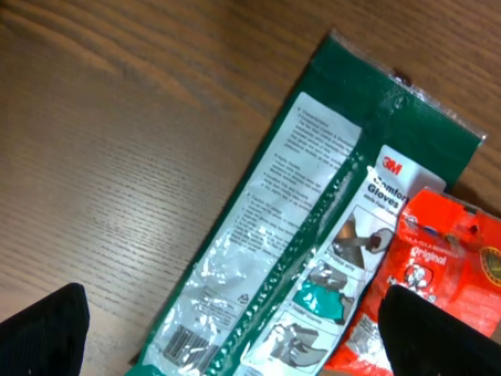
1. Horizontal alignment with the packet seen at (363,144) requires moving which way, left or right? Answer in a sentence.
Relative to the gripper, the packet seen at (363,144) is on the right.
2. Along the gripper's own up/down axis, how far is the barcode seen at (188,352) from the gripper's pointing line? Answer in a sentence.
The up/down offset of the barcode seen at (188,352) from the tool axis, in the end effector's frame, is 17.3 centimeters down.
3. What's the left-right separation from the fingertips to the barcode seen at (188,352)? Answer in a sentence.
To be in line with the barcode seen at (188,352), the fingertips should slide 3.3 centimeters left.
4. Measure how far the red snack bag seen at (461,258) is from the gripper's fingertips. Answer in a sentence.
The gap from the gripper tips to the red snack bag seen at (461,258) is around 22.5 centimeters.
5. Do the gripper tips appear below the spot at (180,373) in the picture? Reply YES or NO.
NO.
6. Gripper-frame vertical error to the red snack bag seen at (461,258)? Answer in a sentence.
For the arm to point straight at the red snack bag seen at (461,258), its up/down shift in the gripper's own frame is 8.9 centimeters down.
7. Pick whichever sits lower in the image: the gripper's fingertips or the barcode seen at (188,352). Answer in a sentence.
The barcode seen at (188,352) is lower in the image.
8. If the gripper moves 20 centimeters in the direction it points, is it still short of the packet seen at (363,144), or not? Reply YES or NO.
NO.
